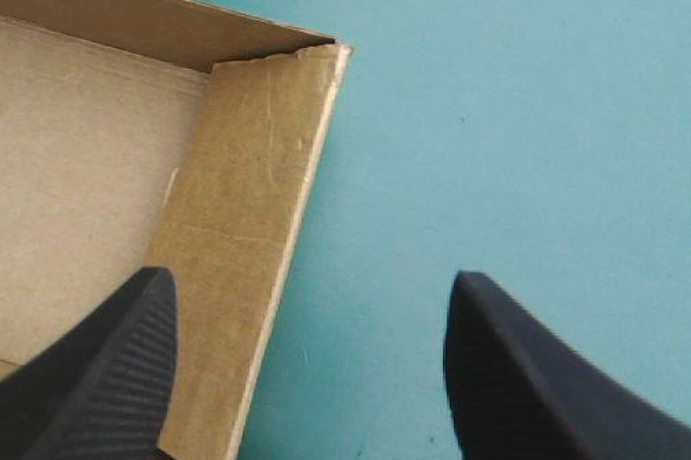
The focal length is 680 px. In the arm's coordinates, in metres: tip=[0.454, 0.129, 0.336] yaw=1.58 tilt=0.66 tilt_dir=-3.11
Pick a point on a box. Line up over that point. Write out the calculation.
Box: pixel (78, 129)
Spot straight below the gripper: (310, 335)
Offset right in the picture: about -0.131 m
Offset up in the picture: about 0.108 m
Picture right, in the arm's axes = (cos(yaw), sin(yaw)) = (cos(1.58), sin(1.58)) = (-0.009, 1.000)
Picture up, in the arm's axes = (-sin(yaw), cos(yaw)) = (-1.000, -0.009)
Move = offset right * picture right + offset up * picture up = -0.131 * (-0.009, 1.000) + 0.108 * (-1.000, -0.009) = (-0.107, -0.132) m
Target = tip + move = (0.454, 0.129) + (-0.107, -0.132) = (0.347, -0.003) m
Distance to move = sqrt((-0.107)^2 + (-0.132)^2) = 0.170 m
Lined up before the move (within 0.02 m)? 0.170 >= 0.02, so no
